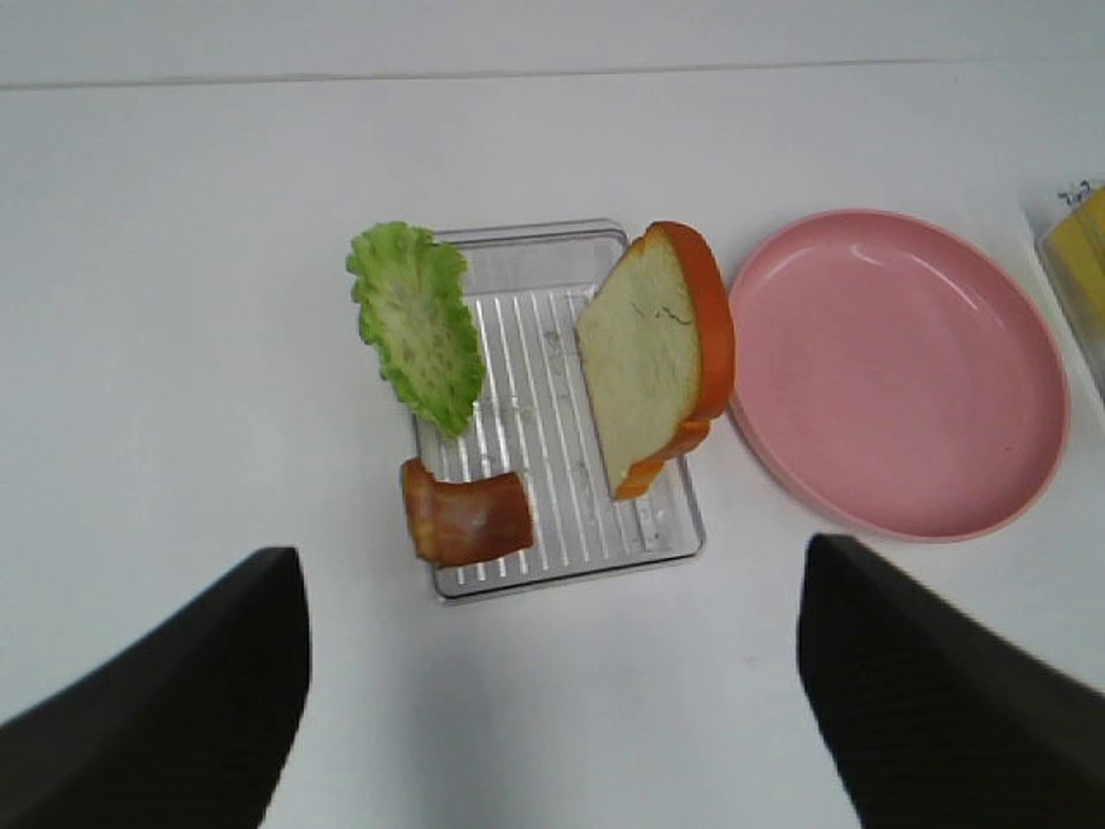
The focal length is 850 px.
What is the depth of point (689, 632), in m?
0.441
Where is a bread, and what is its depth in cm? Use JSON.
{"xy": [658, 341], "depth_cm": 39.5}
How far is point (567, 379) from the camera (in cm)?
48.9
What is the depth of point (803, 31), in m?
0.643
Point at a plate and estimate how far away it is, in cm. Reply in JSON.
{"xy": [900, 396], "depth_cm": 51.6}
